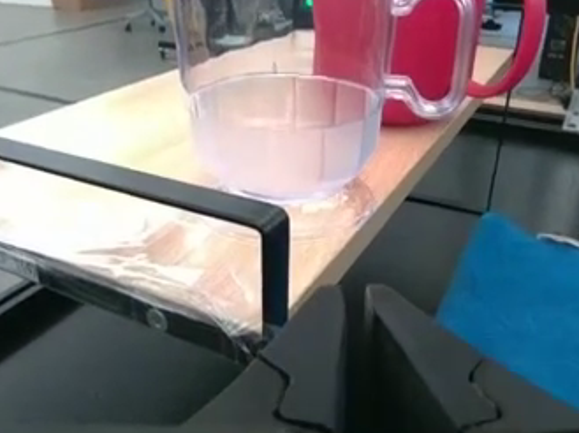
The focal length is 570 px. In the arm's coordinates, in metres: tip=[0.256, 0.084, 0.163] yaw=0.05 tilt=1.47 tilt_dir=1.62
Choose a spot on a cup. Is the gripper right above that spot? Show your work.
Cup: at (285, 14)
Spot straight below the gripper: below the picture
Gap right in the picture ≈ -0.016 m
Gap up in the picture ≈ 0.072 m
Picture right, in the arm's axes = (cos(yaw), sin(yaw)) = (cos(0.05), sin(0.05)) = (0.999, 0.050)
Picture up, in the arm's axes = (-sin(yaw), cos(yaw)) = (-0.050, 0.999)
Move = gap right * picture right + gap up * picture up = -0.016 * (0.999, 0.050) + 0.072 * (-0.050, 0.999) = (-0.020, 0.071) m
Target = tip + move = (0.256, 0.084) + (-0.020, 0.071) = (0.236, 0.155) m
Length of the move = sqrt((-0.020)^2 + 0.071^2) = 0.074 m
Lined up (within 0.02 m)? 0.074 >= 0.02, so no
